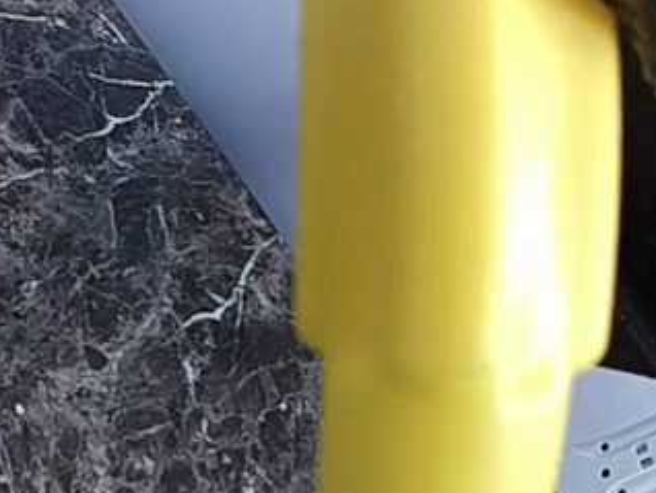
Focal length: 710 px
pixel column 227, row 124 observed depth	0.73 metres
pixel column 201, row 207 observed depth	0.57 metres
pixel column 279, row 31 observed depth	0.68 metres
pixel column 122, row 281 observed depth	0.44 metres
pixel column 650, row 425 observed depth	0.43 metres
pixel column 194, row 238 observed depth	0.54 metres
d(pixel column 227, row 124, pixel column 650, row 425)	0.50 metres
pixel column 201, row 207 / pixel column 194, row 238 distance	0.04 metres
